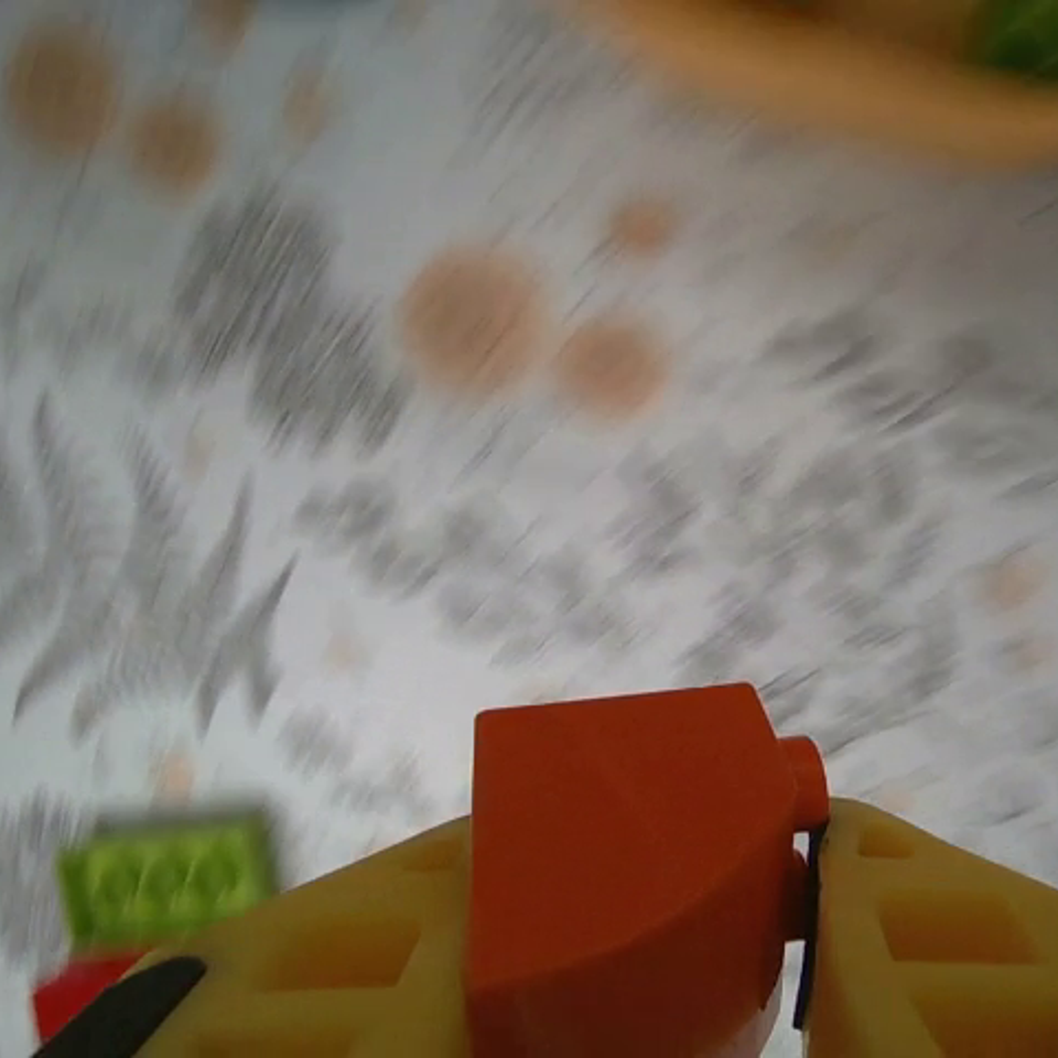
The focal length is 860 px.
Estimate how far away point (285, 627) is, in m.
0.255
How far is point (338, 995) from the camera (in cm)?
5.7
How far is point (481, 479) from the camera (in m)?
0.242
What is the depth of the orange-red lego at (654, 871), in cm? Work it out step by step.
True size: about 3.1 cm
Edges: (472, 871), (799, 871)
Apparent size = 799 - 472 = 327 px
Distance = focal length * true size / apparent size = 860 * 3.1 / 327 = 8.2 cm
